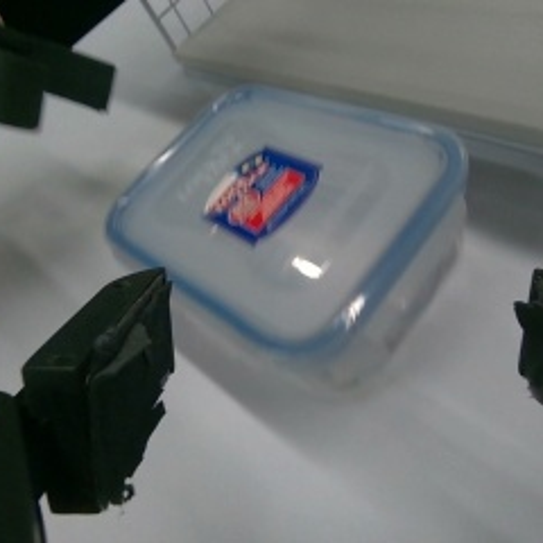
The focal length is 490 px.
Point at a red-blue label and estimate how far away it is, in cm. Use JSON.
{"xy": [263, 195], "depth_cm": 16.8}
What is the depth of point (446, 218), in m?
0.149
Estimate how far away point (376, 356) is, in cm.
17.8
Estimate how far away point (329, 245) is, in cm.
14.7
